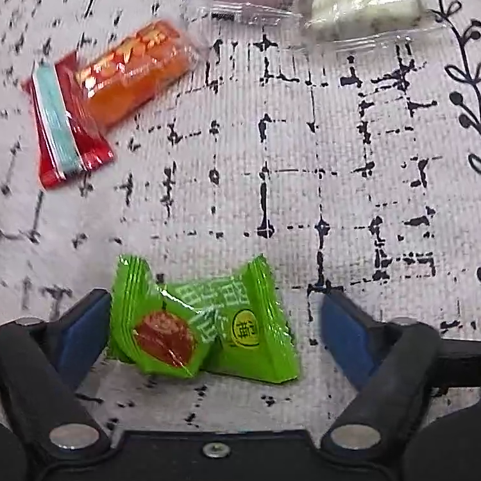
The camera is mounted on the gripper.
1. To centre the orange packet at (133, 72) in the frame, would a right or left pan of the camera help?
Left.
2. If an editor dragged the two together until they overlapped, respecting occlusion by depth, which of the orange packet at (133, 72) or the green snack packet at (254, 347) would stay fully visible?
The green snack packet.
3. Would the green snack packet at (254, 347) need a longer hook than the orange packet at (133, 72) to pull it in to the camera?
No.
4. Suppose a pointer is wrongly resting on the orange packet at (133, 72) instead of the green snack packet at (254, 347). To fix it, should it slide left or right in the picture?
Right.
